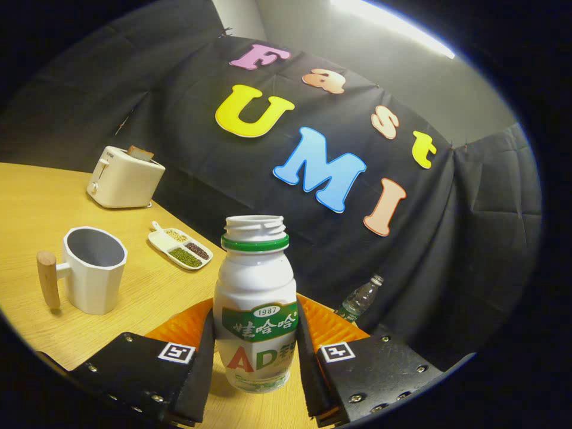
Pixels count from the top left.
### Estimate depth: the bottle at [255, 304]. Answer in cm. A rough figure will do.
That's 9 cm.

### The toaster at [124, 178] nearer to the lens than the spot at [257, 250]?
No.

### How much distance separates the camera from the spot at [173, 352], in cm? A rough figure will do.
That's 5 cm.

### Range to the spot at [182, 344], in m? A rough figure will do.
Its depth is about 0.07 m.

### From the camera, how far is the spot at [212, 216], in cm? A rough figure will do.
Maybe 78 cm.

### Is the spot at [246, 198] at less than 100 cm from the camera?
Yes.

